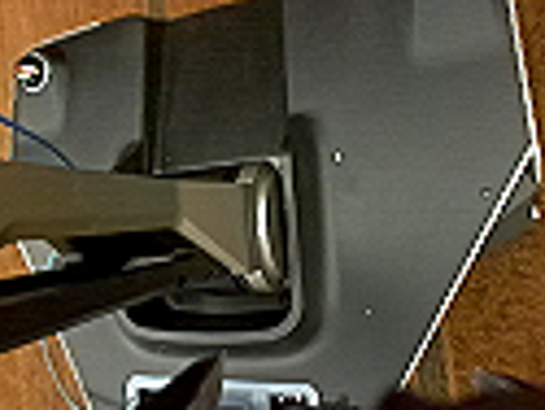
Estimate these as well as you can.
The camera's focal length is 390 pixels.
Who's closer to the camera, point (442, 102) or point (89, 50)?
=> Pretty sure it's point (442, 102).
dist point (503, 255) to point (494, 338), in cm?
=> About 13.1 centimeters, straight-line.
How far is point (76, 54) from point (141, 119), in cm?
=> About 15.1 centimeters apart.
What is the depth value of point (141, 119), in cm?
=> Its depth is about 49.4 centimeters.
What's the z-distance of point (503, 255) from the camera, in cm?
=> Estimated at 59.6 centimeters.
Report the point-to-point distance between point (159, 202) and point (89, 50). [cm]
=> Just about 37.6 centimeters.
